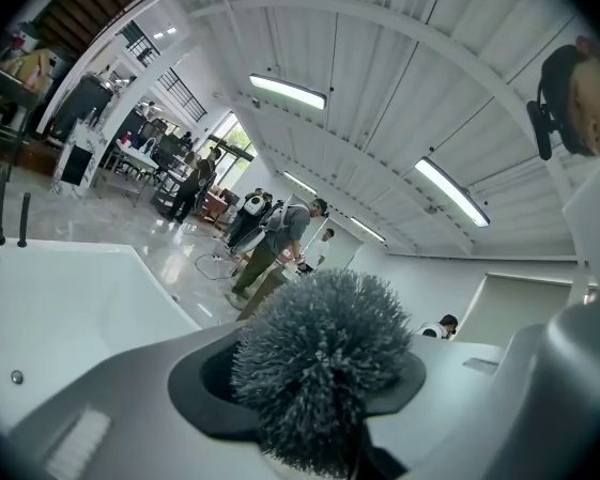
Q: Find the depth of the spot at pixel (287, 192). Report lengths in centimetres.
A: 455.9cm
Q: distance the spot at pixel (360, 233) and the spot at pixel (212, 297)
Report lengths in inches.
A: 151.4in
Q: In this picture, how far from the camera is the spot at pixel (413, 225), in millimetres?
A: 3173mm
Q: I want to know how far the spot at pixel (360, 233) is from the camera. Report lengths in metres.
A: 4.292m
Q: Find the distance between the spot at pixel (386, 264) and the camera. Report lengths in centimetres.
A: 444.5cm
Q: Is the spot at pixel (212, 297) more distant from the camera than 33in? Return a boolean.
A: true
